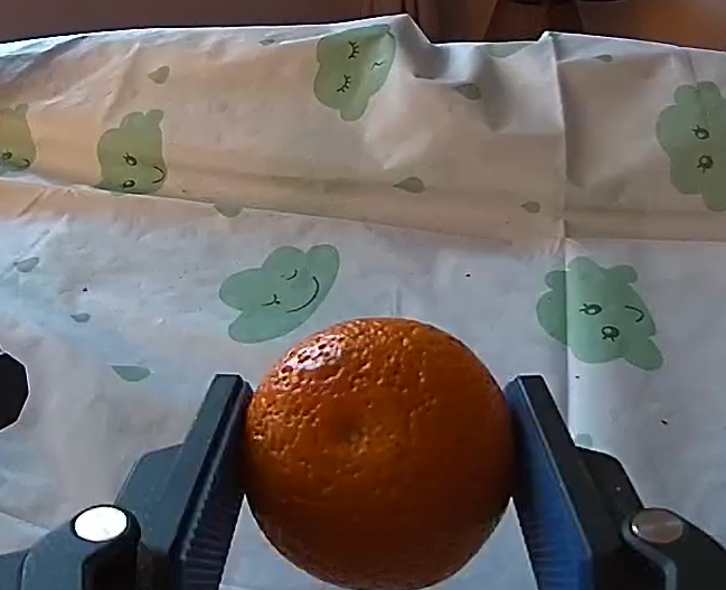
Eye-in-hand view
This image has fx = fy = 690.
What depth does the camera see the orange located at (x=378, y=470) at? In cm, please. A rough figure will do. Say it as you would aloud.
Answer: ten centimetres
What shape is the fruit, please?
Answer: Round, like a ball
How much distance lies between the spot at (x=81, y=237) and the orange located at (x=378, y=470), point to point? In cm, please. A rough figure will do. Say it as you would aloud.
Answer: twenty-six centimetres
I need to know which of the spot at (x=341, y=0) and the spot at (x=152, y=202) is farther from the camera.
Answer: the spot at (x=341, y=0)
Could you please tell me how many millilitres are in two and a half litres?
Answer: 2,500 millilitres
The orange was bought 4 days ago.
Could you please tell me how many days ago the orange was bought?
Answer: The orange was bought 4 days ago.
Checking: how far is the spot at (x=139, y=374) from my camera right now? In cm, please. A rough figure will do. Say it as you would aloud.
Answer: twenty-three centimetres
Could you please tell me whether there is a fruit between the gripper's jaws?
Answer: Yes, there is.
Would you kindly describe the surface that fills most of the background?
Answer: A creased white cloth with green prints
